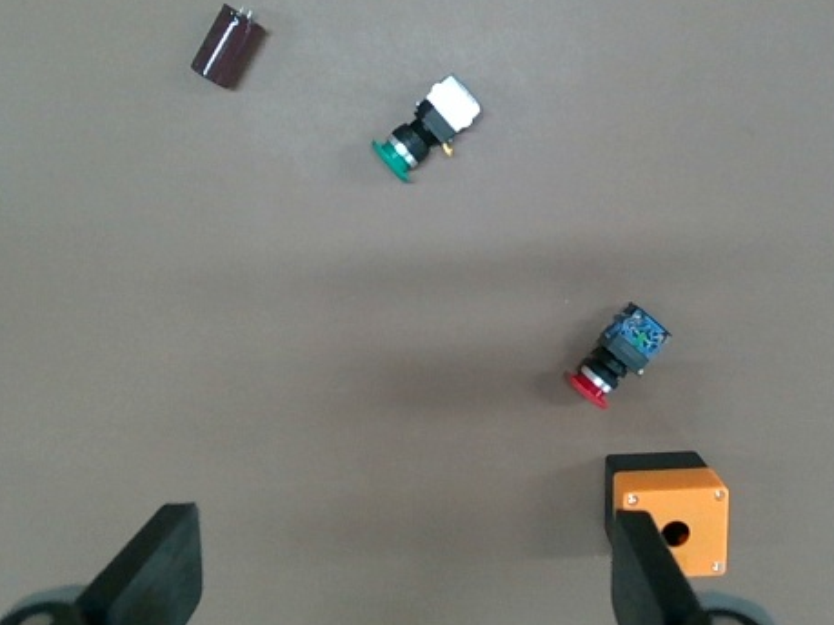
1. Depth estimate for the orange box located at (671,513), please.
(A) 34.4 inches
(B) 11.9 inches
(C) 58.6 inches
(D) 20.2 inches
(D)
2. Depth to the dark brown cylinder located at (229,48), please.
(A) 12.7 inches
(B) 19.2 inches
(B)
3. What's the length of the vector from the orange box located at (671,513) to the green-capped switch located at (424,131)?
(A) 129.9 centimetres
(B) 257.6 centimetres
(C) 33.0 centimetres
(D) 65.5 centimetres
(C)
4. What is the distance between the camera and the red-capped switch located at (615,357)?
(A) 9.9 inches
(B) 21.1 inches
(B)
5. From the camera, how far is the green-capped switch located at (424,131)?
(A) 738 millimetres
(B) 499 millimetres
(B)
